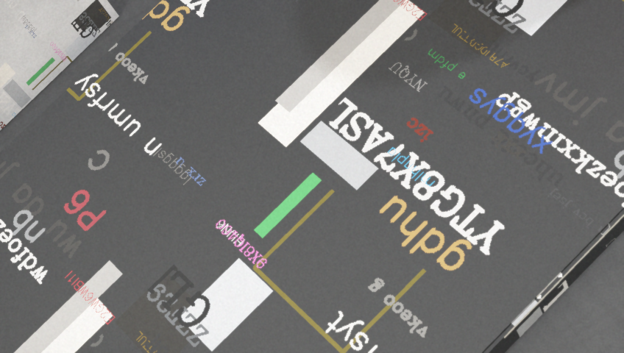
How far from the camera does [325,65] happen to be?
42.6cm

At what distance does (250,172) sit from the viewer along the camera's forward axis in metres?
0.417

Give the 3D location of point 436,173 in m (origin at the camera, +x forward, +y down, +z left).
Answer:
(0.398, -0.001, -0.035)

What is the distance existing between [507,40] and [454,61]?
0.054 ft

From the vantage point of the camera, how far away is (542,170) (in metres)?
0.388

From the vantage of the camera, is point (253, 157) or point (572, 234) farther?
point (253, 157)

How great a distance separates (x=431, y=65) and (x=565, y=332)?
9.1 cm

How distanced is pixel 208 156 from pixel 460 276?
90 mm

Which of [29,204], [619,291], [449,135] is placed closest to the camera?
[619,291]

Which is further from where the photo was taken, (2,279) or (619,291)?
(2,279)

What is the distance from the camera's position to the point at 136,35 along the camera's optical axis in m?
0.454

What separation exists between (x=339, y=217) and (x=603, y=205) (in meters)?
0.074

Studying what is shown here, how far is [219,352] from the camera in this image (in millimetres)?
392

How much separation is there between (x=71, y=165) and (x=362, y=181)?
96 mm

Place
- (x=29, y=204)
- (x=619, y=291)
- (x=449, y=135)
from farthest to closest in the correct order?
(x=29, y=204)
(x=449, y=135)
(x=619, y=291)

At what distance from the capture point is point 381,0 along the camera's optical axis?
1.416ft

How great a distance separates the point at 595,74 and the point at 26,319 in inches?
7.11

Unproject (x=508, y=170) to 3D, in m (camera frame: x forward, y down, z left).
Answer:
(0.391, -0.002, -0.055)

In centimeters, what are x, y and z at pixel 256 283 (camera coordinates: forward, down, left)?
(39.9, 3.0, 1.6)

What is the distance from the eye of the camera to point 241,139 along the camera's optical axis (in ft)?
1.389

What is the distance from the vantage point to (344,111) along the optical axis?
0.417m

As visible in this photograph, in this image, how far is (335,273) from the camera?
39.3 centimetres
